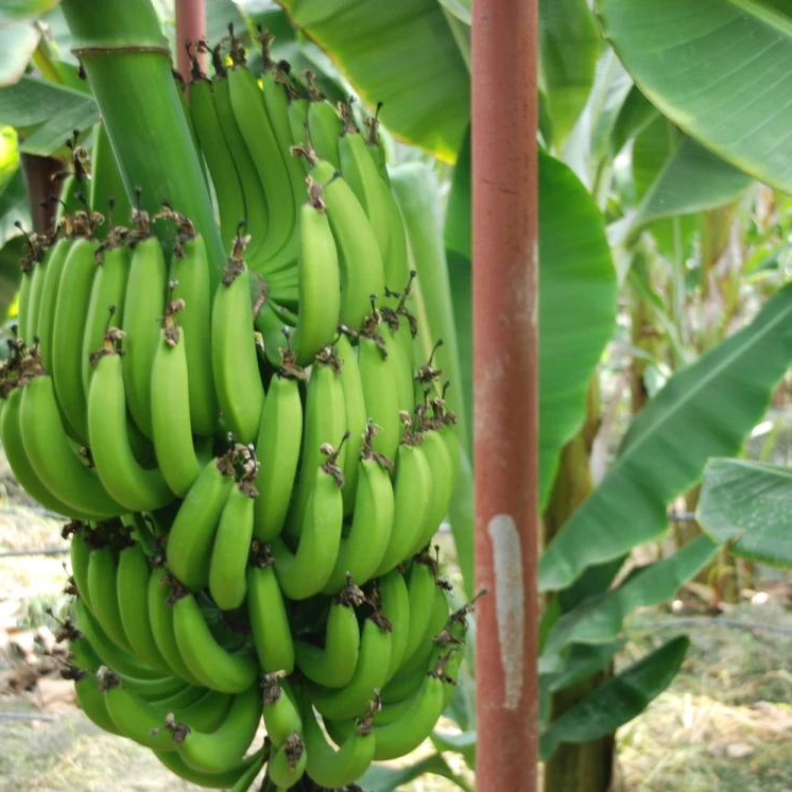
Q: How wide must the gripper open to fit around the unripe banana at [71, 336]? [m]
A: 0.03 metres
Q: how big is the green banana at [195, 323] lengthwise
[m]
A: 0.22 metres
